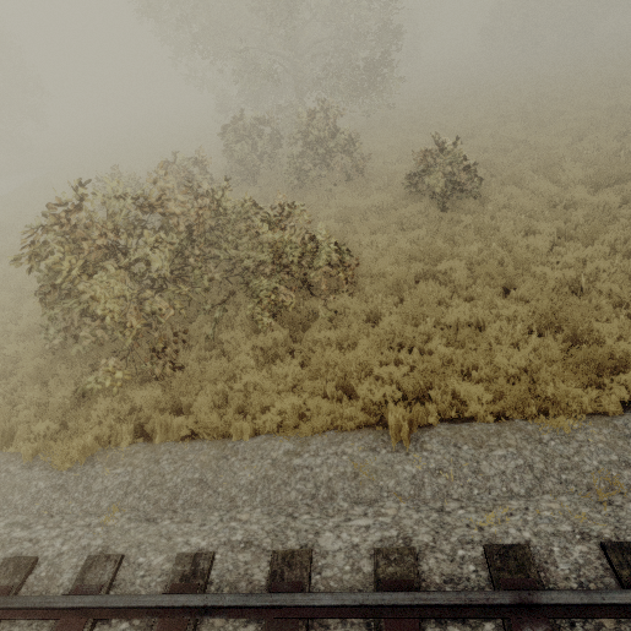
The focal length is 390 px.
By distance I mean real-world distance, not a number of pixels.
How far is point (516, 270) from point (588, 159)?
6955 mm

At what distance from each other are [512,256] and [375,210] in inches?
196

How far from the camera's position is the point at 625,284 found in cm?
653

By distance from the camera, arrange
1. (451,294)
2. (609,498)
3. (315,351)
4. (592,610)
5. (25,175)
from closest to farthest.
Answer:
(592,610) < (609,498) < (315,351) < (451,294) < (25,175)

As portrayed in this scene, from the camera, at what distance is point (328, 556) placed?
4077 millimetres

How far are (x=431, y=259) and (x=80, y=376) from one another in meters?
7.78

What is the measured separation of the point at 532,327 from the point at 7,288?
46.9 feet

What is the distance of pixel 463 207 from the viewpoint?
10.7 m

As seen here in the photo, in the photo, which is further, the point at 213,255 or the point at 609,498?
the point at 213,255

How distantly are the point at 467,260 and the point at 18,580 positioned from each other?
8.90 m

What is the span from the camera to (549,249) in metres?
8.95

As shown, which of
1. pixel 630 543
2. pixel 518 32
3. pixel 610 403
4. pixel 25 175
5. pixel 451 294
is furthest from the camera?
pixel 518 32

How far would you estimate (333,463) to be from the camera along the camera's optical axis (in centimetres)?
506

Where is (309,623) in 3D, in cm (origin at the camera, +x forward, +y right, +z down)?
(369, -5, 272)

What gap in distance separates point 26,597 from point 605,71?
114 ft

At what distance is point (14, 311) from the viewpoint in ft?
36.0

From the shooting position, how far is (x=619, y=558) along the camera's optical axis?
3.53m

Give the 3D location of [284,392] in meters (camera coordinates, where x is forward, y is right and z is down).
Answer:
(6.56, -0.49, 1.24)

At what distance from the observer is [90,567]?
4416mm

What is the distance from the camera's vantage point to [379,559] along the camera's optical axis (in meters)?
3.91

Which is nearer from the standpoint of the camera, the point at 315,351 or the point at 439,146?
the point at 315,351

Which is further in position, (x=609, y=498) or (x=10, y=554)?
(x=10, y=554)
